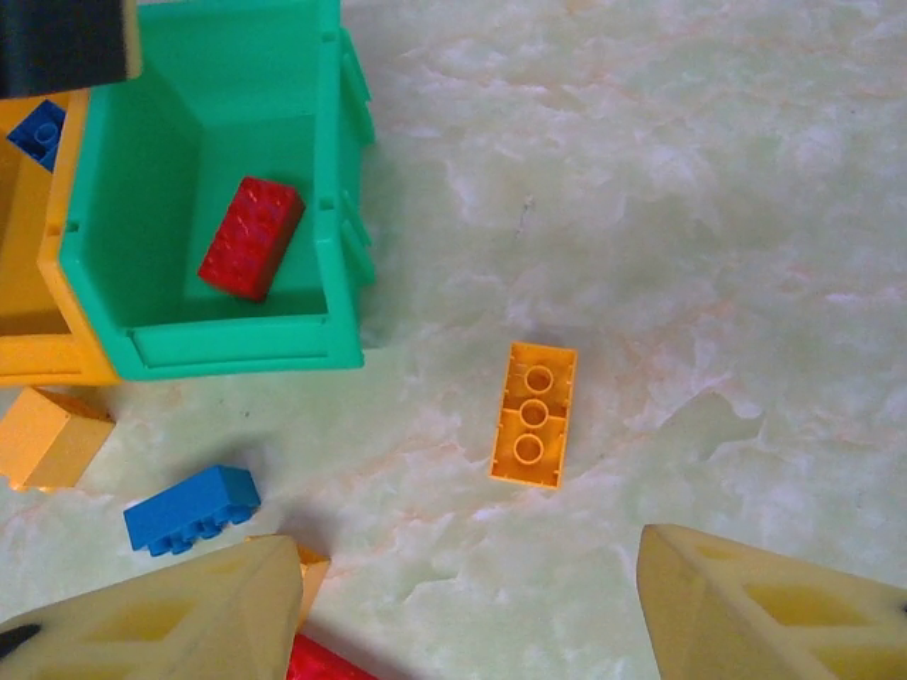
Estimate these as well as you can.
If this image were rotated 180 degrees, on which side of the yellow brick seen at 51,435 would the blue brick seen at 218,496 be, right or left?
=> left
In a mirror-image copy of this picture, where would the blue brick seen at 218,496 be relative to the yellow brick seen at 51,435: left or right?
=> left
